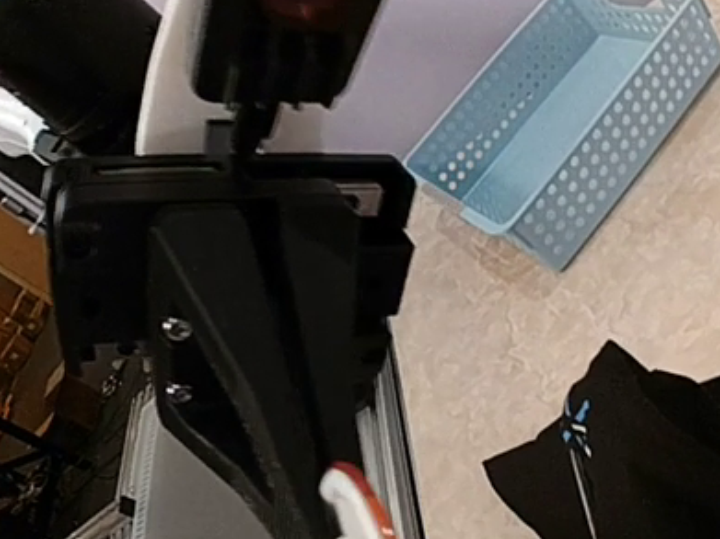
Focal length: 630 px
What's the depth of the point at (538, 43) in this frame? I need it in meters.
~0.64 meters.
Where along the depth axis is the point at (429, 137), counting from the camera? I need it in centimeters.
~64 centimeters.
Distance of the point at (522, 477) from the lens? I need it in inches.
~16 inches.
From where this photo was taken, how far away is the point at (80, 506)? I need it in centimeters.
~306 centimeters.
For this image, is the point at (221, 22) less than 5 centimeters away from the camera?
No.
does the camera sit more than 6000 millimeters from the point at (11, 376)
No.
